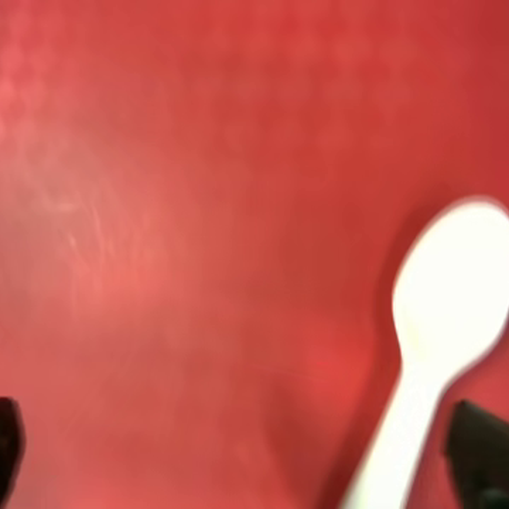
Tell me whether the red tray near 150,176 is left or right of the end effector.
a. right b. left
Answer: b.
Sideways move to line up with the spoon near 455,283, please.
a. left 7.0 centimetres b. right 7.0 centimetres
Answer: b.
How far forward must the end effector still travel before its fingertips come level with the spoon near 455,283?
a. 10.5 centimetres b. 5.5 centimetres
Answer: b.
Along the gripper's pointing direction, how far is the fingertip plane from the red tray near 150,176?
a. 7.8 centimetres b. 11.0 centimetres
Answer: b.
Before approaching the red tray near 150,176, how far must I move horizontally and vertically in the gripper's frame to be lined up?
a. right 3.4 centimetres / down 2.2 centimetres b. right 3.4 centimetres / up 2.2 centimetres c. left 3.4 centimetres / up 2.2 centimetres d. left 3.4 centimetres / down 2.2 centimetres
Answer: c.
